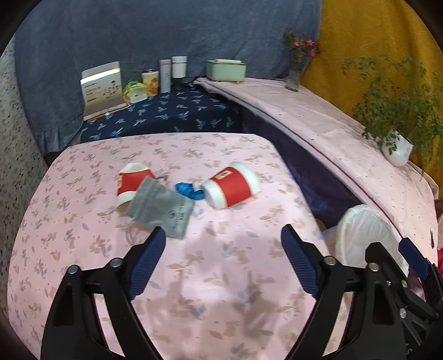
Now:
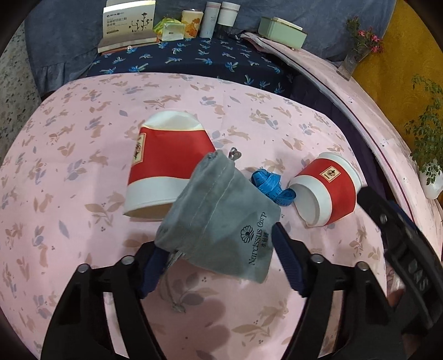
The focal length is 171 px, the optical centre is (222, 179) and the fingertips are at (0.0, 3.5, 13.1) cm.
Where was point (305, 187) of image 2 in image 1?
[203, 186]
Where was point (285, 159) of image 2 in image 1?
[203, 175]
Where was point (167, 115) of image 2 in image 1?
[129, 165]
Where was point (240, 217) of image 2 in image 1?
[164, 204]
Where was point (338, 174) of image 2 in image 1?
[229, 173]
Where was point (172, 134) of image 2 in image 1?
[134, 174]
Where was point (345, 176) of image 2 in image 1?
[236, 174]
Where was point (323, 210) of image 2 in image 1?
[217, 197]
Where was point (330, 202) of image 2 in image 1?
[222, 192]
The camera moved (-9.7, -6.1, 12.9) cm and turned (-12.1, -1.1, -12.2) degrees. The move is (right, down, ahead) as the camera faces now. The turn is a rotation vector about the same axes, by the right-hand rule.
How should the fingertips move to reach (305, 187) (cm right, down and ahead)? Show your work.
Match in image 1: (203, 186)
Lens distortion: too large to triangulate
Depth ≈ 14.3 cm
Right of the camera ≈ 7.6 cm
Down from the camera ≈ 0.7 cm
From the fingertips = (right, down, depth) − fingertips = (7.6, 0.7, 14.3) − (0.0, 3.5, 13.1) = (7.6, -2.8, 1.2) cm
Is that point where the fingertips would close? no
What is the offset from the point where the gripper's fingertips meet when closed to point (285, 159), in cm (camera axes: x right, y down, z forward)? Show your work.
Match in image 1: (203, 175)
Lens distortion: small
With the camera's turn undone = (203, 175) rotated by (12.1, 1.1, 12.2) degrees = (211, 135)
Parallax in x = 211 − 285 = -74 px
Pixels from centre = 211 − 222 = -11 px
Depth = (focal length × move right − pixels from centre × move ahead) ÷ parallax = (171 × (-9.7) − (-11) × 12.9) ÷ (-74) = (-1658.7 − (-141.9)) ÷ (-74) = -1516.8 ÷ (-74) = 20.5 cm
Right of the camera ≈ 8.0 cm
Down from the camera ≈ -2.6 cm
From the fingertips = (right, down, depth) − fingertips = (8.0, -2.6, 20.5) − (0.0, 3.5, 13.1) = (8.0, -6.1, 7.4) cm
Is that point where the fingertips would close? no
